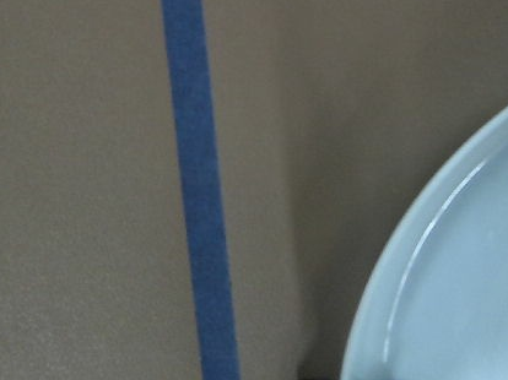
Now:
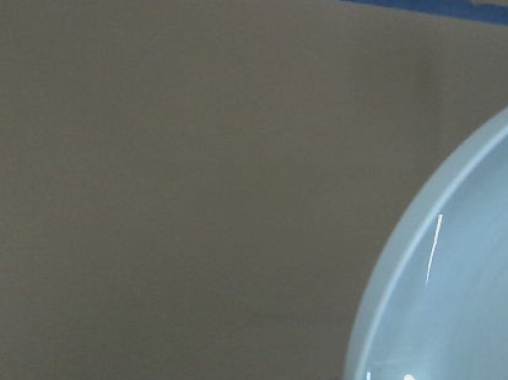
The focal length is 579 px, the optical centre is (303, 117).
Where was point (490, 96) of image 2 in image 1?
out of view
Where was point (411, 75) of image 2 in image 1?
out of view
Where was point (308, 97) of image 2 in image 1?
out of view
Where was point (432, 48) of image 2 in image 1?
out of view
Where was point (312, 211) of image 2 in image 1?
out of view
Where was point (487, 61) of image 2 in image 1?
out of view
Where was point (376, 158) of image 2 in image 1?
out of view
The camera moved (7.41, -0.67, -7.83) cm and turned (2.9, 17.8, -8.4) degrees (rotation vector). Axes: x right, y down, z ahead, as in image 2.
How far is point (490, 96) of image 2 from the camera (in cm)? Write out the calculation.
Match in image 1: out of view, so can't triangulate
Estimated depth ≈ 29.4 cm
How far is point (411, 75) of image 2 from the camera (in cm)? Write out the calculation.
Match in image 1: out of view, so can't triangulate
Estimated depth ≈ 27.9 cm
